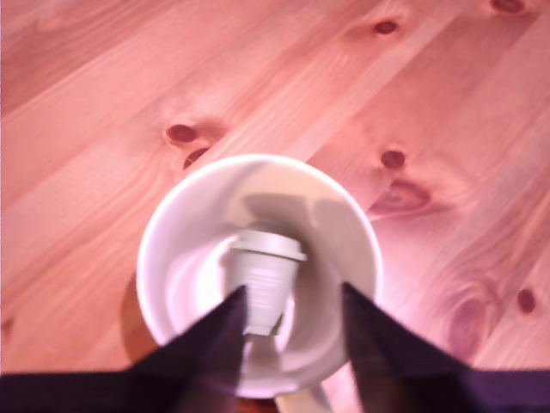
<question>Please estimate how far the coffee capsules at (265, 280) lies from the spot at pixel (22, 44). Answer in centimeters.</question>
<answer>about 21.4 centimeters</answer>
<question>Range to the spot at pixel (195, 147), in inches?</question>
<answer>about 9.0 inches</answer>
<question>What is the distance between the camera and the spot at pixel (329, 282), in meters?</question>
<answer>about 0.179 meters</answer>
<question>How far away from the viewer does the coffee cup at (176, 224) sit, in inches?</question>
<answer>about 5.8 inches</answer>
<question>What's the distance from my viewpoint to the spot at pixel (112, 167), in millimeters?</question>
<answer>about 218 millimeters</answer>
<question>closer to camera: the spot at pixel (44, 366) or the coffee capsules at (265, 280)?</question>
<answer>the coffee capsules at (265, 280)</answer>
